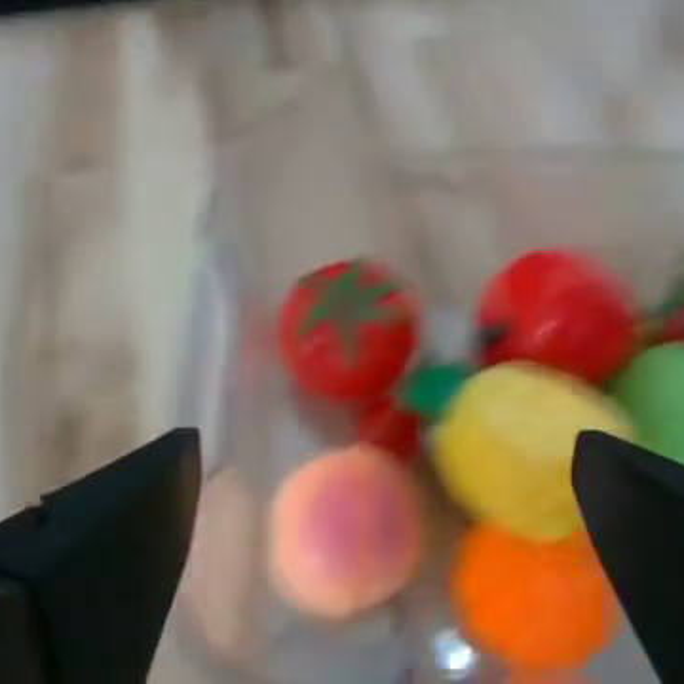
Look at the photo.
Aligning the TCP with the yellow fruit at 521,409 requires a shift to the right.
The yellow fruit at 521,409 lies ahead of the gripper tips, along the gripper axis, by 6.7 cm.
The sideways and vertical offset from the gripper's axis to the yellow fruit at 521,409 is 4.4 cm to the right and 2.3 cm down.
